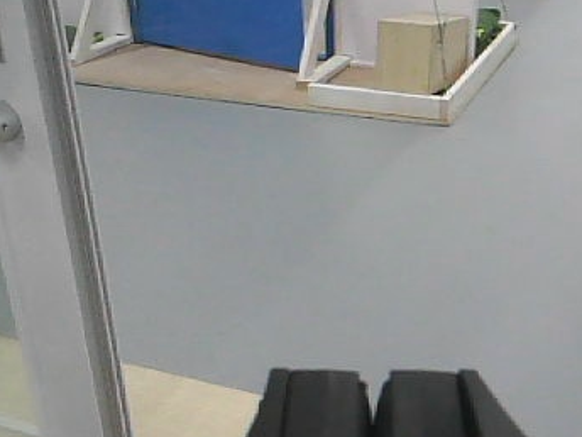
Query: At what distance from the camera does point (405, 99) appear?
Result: The camera is 283.6 centimeters from point (405, 99).
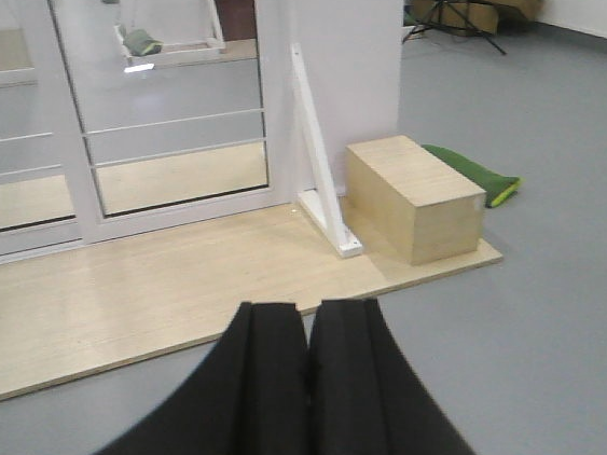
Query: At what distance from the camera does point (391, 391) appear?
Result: The camera is 10.8 centimeters from point (391, 391).
